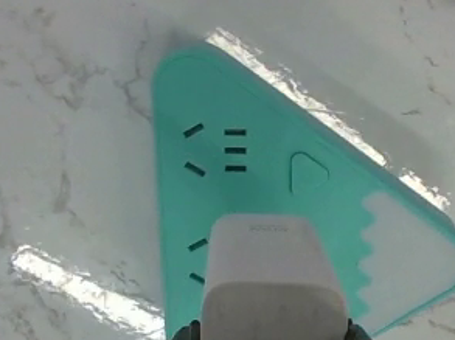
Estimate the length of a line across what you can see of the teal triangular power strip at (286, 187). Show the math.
Actual span: about 9.1 cm
Endpoints: (158, 189), (409, 187)
Apparent span = sqrt((409 - 158)^2 + (189 - 187)^2) = 251 px
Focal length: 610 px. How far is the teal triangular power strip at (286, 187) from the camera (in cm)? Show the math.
Distance from the camera = focal length * actual span / apparent span = 610 * 9.1 / 251 = 22.1 cm
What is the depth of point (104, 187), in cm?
24.1
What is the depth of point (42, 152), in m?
0.232
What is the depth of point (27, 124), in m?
0.227
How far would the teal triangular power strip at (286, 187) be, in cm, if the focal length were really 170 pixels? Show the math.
Distance from the camera = focal length * actual span / apparent span = 170 * 9.1 / 251 = 6.2 cm
